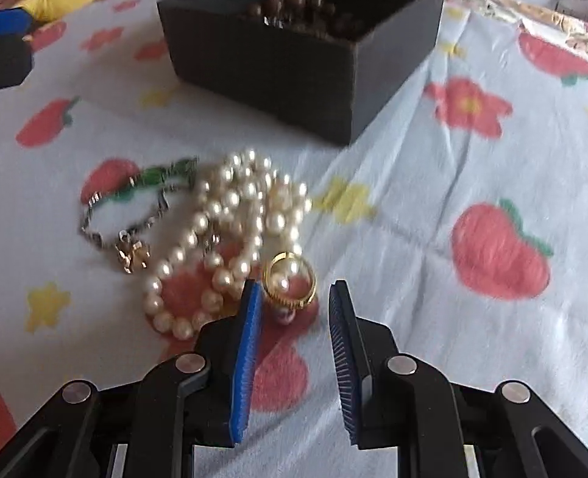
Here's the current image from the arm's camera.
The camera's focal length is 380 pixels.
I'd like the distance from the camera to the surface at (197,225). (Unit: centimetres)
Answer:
14.6
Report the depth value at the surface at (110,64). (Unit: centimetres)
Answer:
24.0
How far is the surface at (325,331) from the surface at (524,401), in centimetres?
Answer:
7.6
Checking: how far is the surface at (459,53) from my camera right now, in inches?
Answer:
8.8
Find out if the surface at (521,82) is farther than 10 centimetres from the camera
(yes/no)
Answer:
yes
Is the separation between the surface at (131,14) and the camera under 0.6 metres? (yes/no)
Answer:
yes
